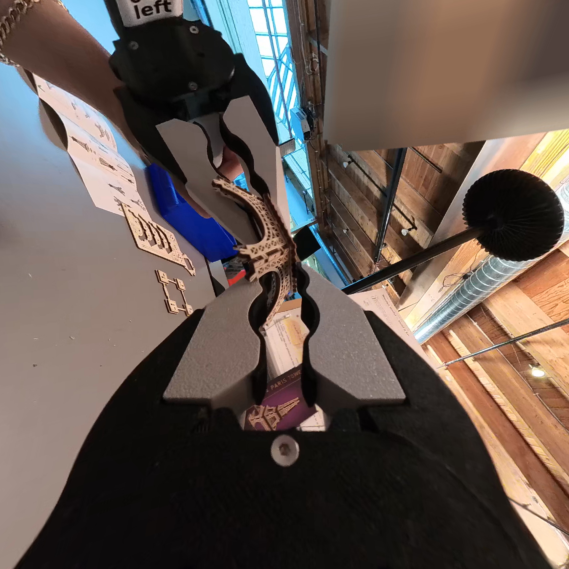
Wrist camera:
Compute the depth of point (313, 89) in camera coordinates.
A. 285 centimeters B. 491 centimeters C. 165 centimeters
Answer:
B
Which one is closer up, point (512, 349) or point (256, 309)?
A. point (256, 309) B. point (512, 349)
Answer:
A
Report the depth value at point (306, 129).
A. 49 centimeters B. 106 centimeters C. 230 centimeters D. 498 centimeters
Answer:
D
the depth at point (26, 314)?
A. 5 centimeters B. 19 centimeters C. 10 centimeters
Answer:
B
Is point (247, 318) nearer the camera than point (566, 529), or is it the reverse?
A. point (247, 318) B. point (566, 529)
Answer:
A
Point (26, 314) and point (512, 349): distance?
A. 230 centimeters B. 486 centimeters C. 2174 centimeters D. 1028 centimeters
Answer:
B
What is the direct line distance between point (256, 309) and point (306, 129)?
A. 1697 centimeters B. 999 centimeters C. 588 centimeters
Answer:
C
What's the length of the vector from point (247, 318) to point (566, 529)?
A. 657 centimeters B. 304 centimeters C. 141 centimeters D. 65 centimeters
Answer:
A
